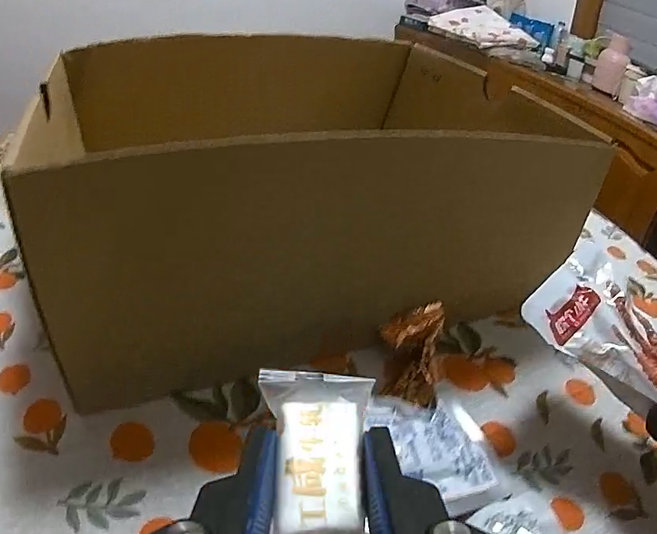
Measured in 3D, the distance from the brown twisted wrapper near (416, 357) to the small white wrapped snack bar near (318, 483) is 0.144 m.
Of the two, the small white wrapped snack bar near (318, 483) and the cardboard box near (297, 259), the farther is the cardboard box.
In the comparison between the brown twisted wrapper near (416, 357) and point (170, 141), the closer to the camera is the brown twisted wrapper near (416, 357).
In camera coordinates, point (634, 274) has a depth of 0.375 m.
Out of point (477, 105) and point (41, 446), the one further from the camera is point (477, 105).
